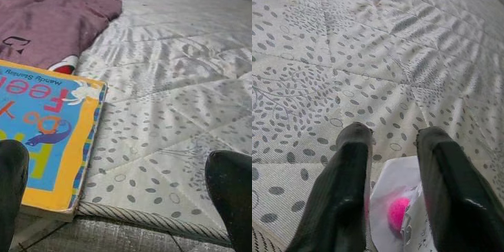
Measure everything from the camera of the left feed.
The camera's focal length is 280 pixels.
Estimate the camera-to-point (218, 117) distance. From where the picture was taken, point (218, 117) is about 371 millimetres away.
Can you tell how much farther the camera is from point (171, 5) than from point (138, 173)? Point (171, 5) is farther from the camera than point (138, 173) by 708 millimetres.
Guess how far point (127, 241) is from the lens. The z-distance from the camera to point (127, 241) is 211 millimetres.
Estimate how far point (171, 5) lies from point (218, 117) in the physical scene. The distance from point (218, 117) to point (171, 5) is 713 millimetres.
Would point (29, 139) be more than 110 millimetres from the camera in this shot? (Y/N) Y
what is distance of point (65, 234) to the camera Point (65, 234) lies at roughly 211 millimetres from the camera.
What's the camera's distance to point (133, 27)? Point (133, 27) appears at a camera distance of 674 millimetres.
